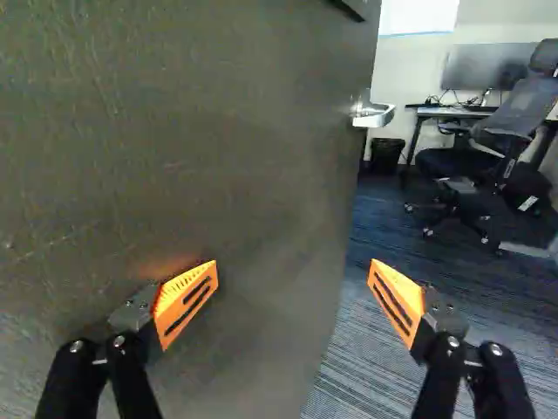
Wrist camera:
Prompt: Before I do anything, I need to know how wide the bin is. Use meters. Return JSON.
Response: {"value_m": 0.32}

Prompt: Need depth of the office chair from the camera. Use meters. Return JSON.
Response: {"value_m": 1.29}

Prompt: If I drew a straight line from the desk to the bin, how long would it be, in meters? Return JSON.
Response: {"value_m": 0.72}

